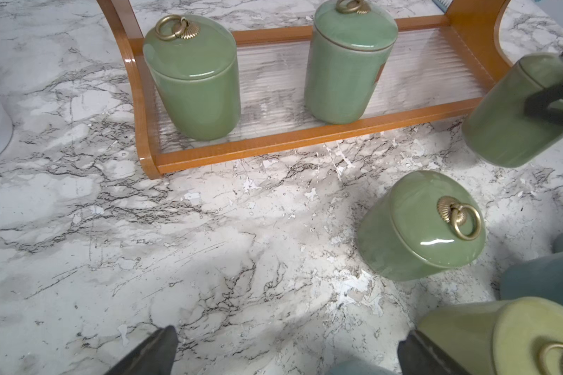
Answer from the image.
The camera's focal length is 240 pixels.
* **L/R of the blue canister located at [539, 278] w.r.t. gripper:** Right.
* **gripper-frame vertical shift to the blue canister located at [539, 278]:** 2.3 inches down.
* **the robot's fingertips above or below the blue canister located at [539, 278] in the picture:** Below.
